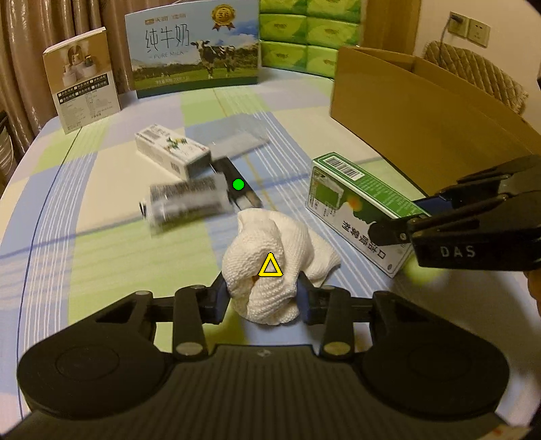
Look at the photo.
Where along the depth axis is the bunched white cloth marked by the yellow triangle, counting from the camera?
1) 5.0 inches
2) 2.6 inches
1
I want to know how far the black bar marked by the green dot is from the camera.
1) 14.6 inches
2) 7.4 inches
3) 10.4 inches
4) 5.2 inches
3
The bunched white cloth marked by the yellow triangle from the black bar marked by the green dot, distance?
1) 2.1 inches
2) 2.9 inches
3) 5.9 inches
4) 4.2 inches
3
